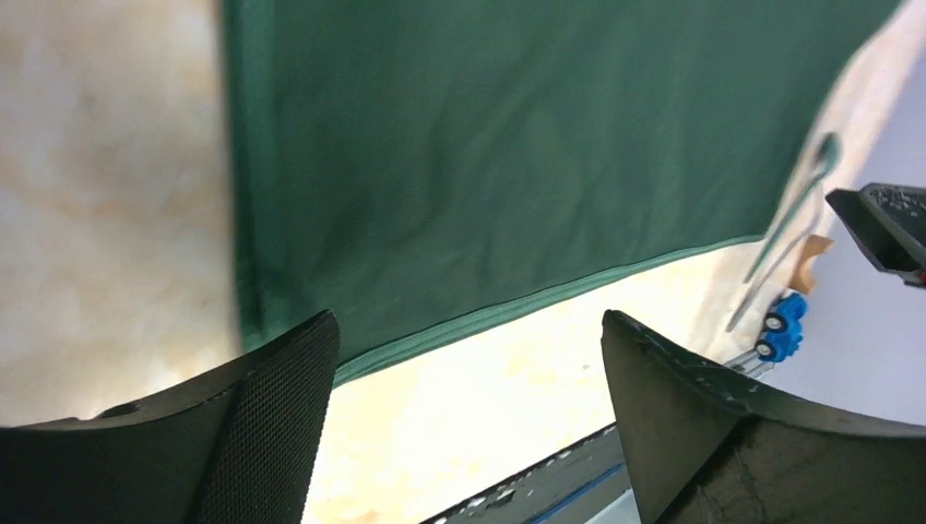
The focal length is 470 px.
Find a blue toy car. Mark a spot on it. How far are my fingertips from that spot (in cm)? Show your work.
Where the fingertips would meet: at (470, 323), depth ~ 14.9 cm
Blue toy car: at (782, 332), depth ~ 61.2 cm
Forward = object depth - fingertip depth = 61.2 - 14.9 = 46.3 cm
Right of the fingertips ~ 40.8 cm
Down from the fingertips ~ 7.3 cm
Distance = sqrt(forward**2 + right**2 + down**2) = sqrt(46.3**2 + 40.8**2 + 7.3**2) = 62.1 cm
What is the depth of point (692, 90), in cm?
27.2
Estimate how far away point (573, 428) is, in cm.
36.3
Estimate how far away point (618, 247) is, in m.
0.291
